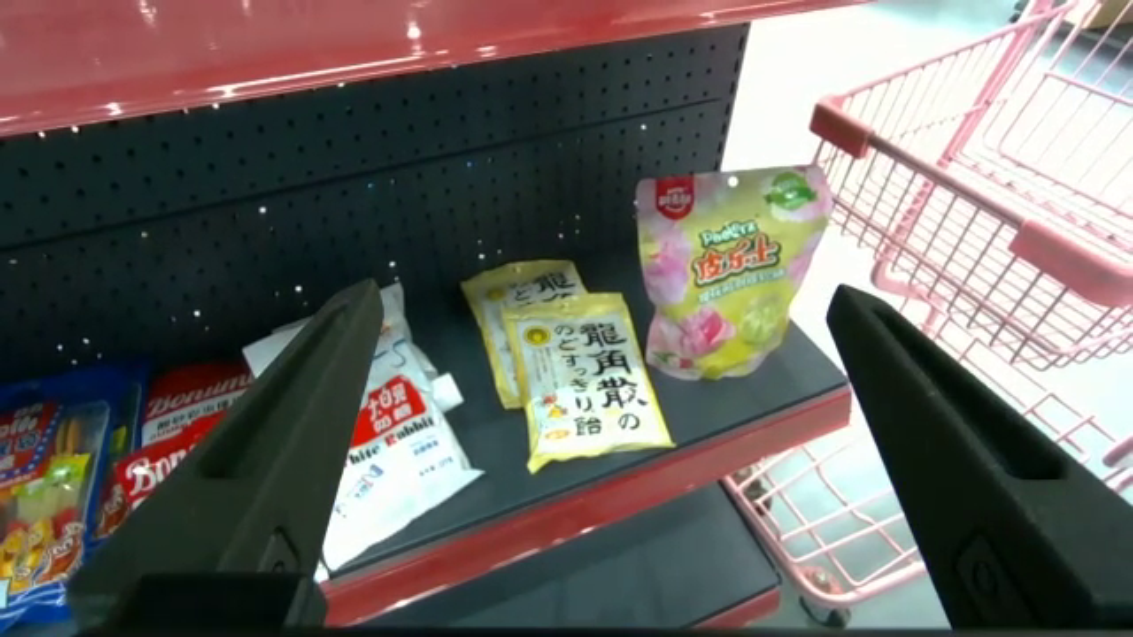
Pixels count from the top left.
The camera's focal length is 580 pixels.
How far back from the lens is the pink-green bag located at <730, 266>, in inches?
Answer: approximately 20.4 inches
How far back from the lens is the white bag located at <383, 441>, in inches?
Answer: approximately 19.5 inches
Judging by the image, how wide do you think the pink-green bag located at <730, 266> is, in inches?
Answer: approximately 6.1 inches
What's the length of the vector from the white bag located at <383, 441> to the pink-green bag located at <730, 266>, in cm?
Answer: approximately 33.9 centimeters
